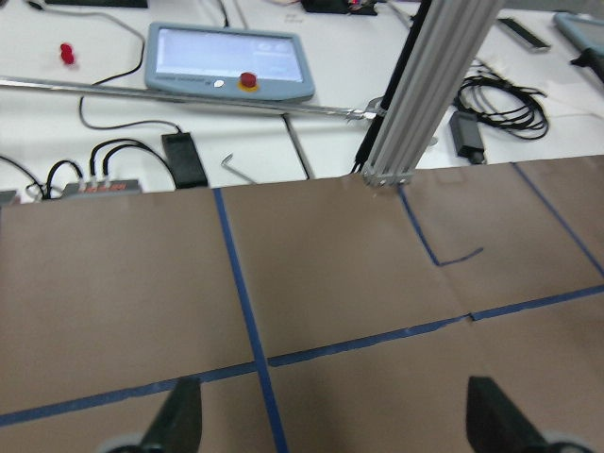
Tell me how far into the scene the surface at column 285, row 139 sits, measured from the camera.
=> 772 millimeters
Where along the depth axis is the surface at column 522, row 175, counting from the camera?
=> 733 millimeters
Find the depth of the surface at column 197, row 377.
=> 416 millimeters
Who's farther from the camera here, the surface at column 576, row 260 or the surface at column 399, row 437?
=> the surface at column 576, row 260
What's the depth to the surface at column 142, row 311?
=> 445 millimeters
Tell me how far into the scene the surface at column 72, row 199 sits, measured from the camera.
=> 514 millimeters
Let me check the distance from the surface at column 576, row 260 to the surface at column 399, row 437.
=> 397 millimeters
